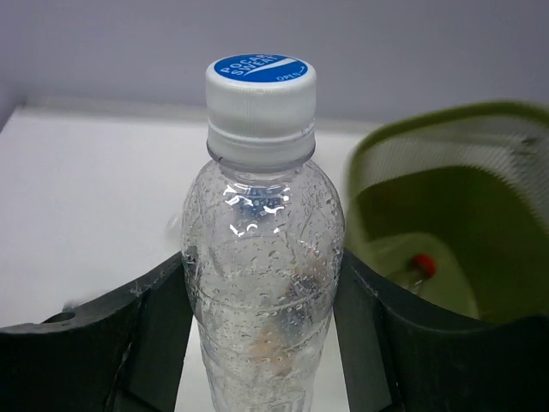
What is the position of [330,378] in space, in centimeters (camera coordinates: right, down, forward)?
(8.1, 25.2, 50.2)

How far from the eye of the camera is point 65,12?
0.596m

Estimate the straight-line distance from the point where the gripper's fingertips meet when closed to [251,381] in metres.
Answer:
0.058

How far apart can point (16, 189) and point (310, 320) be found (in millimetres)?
768

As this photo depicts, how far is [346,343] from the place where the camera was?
11.8 centimetres

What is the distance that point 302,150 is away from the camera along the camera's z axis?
0.109m

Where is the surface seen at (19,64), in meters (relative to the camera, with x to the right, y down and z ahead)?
(-0.560, -0.313, 0.731)

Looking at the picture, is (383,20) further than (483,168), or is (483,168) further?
(383,20)

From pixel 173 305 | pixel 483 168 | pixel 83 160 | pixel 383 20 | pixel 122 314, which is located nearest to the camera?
pixel 122 314

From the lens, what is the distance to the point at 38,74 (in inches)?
29.41

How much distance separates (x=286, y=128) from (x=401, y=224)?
0.480 metres

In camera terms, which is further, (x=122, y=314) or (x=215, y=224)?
(x=215, y=224)

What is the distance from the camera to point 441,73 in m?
0.583

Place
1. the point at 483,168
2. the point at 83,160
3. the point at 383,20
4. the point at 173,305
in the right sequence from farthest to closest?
the point at 83,160 > the point at 383,20 > the point at 483,168 > the point at 173,305

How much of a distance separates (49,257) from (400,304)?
0.686 metres

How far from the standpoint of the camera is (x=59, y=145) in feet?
2.376

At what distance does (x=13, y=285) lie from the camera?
58.6 centimetres

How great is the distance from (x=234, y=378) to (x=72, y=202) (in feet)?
2.088

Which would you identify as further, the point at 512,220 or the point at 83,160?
the point at 83,160

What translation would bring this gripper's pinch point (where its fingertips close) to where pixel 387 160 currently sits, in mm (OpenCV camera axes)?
(128, -72, 226)

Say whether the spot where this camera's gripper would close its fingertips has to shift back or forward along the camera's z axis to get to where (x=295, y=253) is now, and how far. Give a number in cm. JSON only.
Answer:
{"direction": "back", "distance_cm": 2.9}

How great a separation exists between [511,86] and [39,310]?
2.932ft

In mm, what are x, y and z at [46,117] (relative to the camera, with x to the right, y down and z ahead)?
(-523, -208, 764)

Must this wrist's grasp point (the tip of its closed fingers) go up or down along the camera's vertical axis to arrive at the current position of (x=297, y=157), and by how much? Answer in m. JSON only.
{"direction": "up", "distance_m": 0.036}

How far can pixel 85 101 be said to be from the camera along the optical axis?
785 mm

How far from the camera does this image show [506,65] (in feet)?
1.800

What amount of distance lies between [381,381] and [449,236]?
1.714ft
